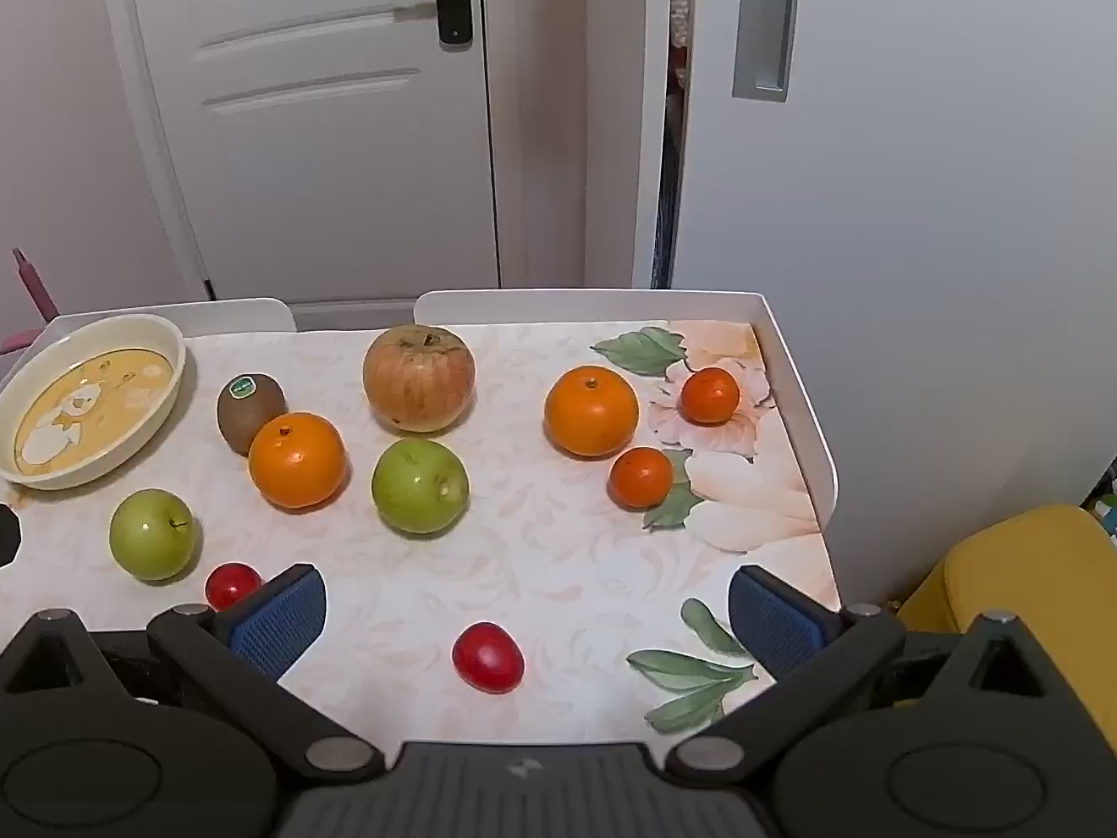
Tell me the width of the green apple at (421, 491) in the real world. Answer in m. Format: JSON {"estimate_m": 0.054}
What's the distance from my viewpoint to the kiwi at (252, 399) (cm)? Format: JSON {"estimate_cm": 39.6}
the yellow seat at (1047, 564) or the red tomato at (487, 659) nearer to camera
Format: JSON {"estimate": "red tomato"}
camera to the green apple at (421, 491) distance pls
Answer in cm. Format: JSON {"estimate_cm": 33.3}
